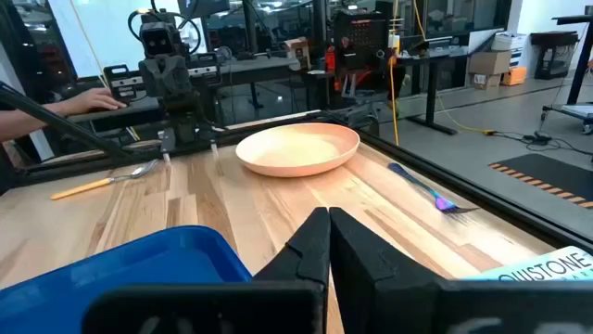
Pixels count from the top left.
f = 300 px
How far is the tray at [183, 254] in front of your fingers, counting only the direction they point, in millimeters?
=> Approximately 214 millimeters.
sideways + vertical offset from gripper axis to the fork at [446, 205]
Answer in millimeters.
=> Right: 187 millimeters, down: 136 millimeters.
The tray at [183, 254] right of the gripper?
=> No.
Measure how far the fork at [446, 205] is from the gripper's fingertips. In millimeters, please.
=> Approximately 357 millimeters.
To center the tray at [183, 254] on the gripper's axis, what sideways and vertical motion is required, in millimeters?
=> Left: 157 millimeters, down: 175 millimeters.
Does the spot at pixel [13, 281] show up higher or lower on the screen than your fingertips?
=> Lower.
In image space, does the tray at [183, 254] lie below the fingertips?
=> Yes.
